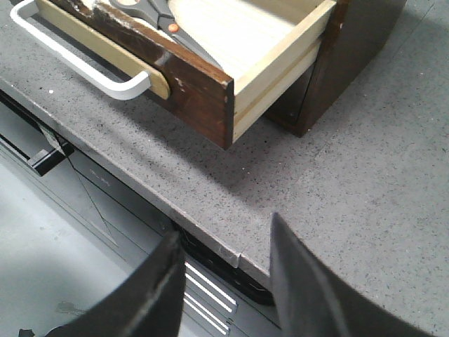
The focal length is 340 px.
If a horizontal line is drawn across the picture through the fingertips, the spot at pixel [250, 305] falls below it.
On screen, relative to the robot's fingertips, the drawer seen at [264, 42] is higher.
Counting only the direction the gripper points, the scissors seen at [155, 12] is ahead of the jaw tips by 30 centimetres.
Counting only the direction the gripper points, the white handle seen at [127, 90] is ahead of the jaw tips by 18 centimetres.
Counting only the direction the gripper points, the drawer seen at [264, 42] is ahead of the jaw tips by 28 centimetres.
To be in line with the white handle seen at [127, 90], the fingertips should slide 8 centimetres left.
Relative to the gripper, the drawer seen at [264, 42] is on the right.
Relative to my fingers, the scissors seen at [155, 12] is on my left.
